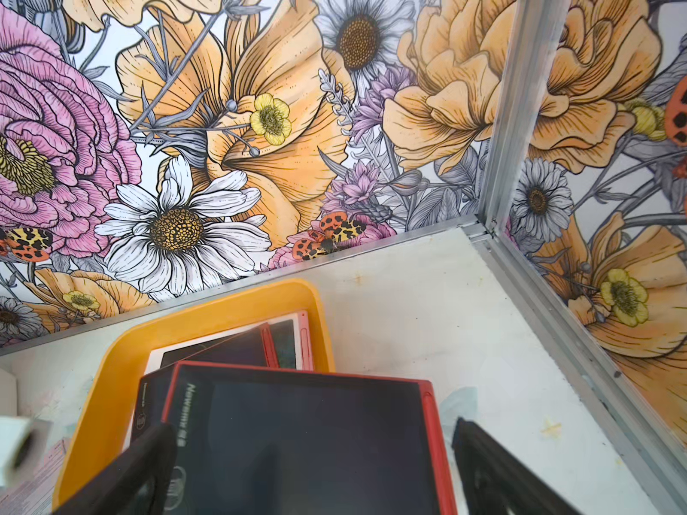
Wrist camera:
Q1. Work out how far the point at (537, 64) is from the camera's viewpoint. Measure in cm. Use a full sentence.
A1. From the lens, the point at (537, 64) is about 41.3 centimeters away.

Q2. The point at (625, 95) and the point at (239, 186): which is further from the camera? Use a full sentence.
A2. From the camera's viewpoint, the farther of the point at (625, 95) and the point at (239, 186) is the point at (239, 186).

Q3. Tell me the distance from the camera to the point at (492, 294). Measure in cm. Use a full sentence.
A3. In camera coordinates, the point at (492, 294) has a depth of 46.0 centimeters.

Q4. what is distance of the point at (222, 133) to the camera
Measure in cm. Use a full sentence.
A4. The range from the camera to the point at (222, 133) is 41.3 centimeters.

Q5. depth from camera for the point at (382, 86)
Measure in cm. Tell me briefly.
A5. The point at (382, 86) is at a depth of 42.2 centimeters.

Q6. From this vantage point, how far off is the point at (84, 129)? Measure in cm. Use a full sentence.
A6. Relative to the camera, the point at (84, 129) sits at a depth of 37.0 centimeters.

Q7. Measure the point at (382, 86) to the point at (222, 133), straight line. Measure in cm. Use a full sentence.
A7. Going straight from the point at (382, 86) to the point at (222, 133) covers 23.8 centimeters.

